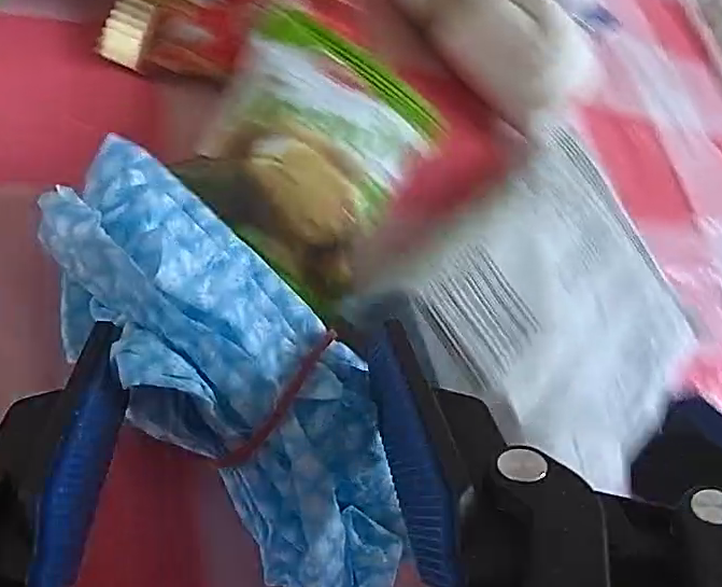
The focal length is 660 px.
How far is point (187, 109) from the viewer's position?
16.5 centimetres

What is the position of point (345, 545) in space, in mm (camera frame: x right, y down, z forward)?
(-1, 47, 117)

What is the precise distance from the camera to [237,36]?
0.547 feet

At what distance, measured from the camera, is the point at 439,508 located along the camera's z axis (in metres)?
0.086

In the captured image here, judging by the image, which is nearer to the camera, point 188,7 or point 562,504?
point 562,504

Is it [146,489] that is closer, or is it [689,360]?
[146,489]

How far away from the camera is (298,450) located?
114 millimetres

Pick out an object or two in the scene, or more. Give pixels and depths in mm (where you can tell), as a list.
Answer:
- crumpled blue patterned cloth (231, 323): 110 mm
- red rubber band (283, 409)

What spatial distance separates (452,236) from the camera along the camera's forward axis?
0.162 m

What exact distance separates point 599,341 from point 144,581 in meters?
0.134

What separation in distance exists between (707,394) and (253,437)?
182 millimetres

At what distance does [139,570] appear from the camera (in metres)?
0.118

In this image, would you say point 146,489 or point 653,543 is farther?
point 146,489

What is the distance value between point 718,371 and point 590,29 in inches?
5.44

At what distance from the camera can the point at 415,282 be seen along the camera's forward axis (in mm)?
147

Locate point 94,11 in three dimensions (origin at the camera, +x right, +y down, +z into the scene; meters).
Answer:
(-0.075, -0.079, 0.164)

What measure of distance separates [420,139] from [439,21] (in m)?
0.062

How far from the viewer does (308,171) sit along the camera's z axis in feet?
0.476
